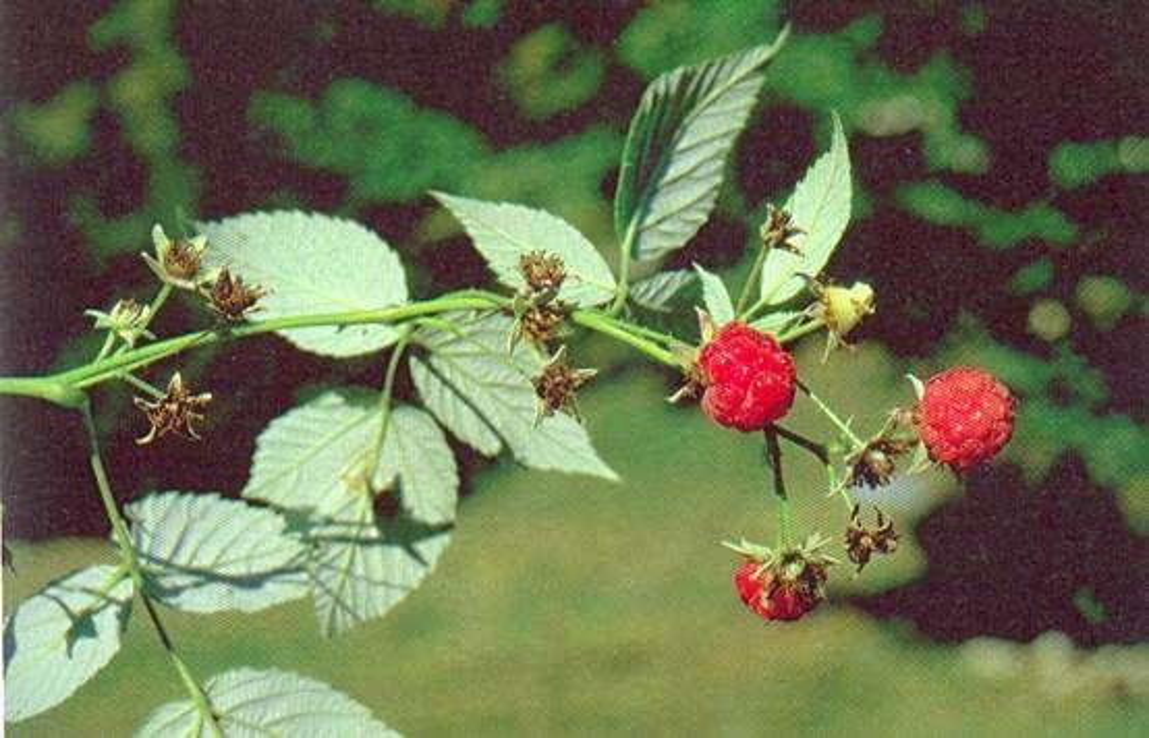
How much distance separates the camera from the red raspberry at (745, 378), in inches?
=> 15.0
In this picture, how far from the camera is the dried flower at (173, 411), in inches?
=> 15.7
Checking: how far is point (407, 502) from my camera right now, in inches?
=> 18.3
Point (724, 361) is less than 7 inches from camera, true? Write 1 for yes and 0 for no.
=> 0
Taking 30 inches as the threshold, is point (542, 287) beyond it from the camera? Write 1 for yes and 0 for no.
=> 0
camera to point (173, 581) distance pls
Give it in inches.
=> 17.3
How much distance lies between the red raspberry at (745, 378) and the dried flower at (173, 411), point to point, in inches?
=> 3.6
